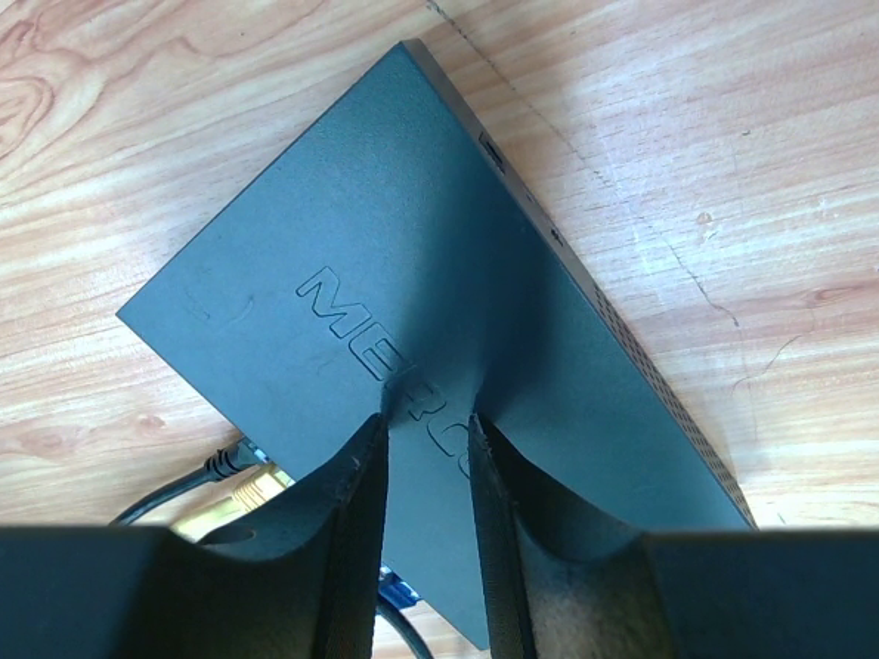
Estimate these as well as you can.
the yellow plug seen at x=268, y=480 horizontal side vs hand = Left.
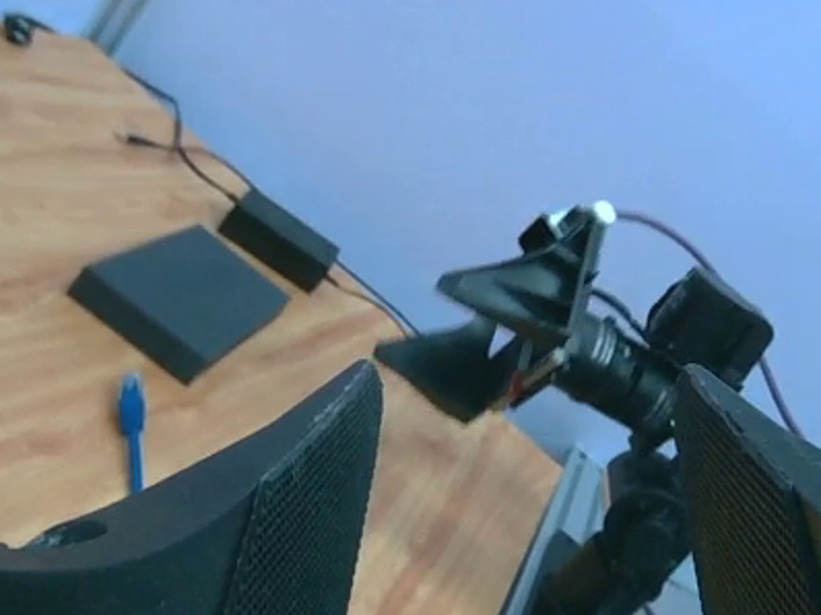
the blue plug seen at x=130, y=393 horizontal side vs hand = Left.
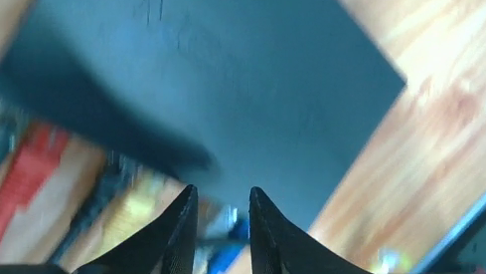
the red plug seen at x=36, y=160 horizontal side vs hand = Left.
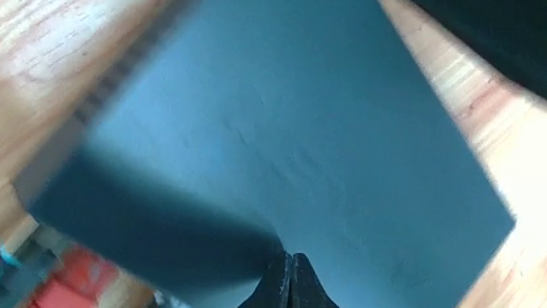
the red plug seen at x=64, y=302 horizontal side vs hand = Left.
